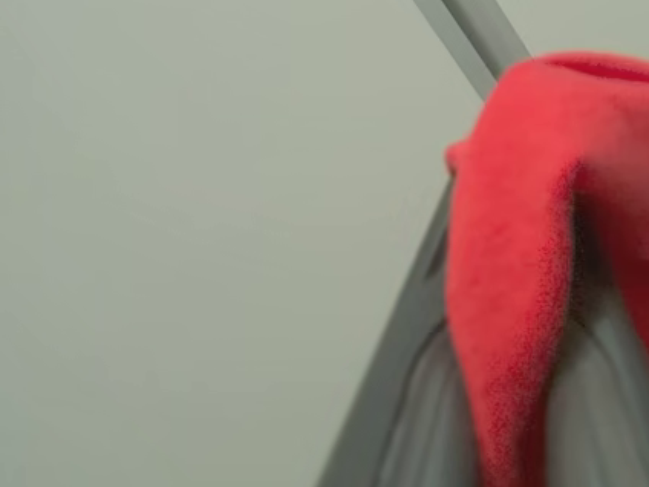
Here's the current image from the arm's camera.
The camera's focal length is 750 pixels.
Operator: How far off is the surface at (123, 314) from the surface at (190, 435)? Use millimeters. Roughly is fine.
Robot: Roughly 96 mm
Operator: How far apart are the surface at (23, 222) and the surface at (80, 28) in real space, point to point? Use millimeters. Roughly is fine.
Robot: Roughly 132 mm
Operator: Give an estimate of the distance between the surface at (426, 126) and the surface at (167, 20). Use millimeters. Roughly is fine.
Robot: Roughly 231 mm
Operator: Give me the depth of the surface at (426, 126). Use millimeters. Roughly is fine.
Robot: Roughly 650 mm
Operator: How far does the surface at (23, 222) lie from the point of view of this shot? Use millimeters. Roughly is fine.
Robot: Roughly 509 mm
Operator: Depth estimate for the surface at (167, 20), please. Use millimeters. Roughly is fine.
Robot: Roughly 550 mm
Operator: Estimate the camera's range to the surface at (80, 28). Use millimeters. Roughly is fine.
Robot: Roughly 524 mm
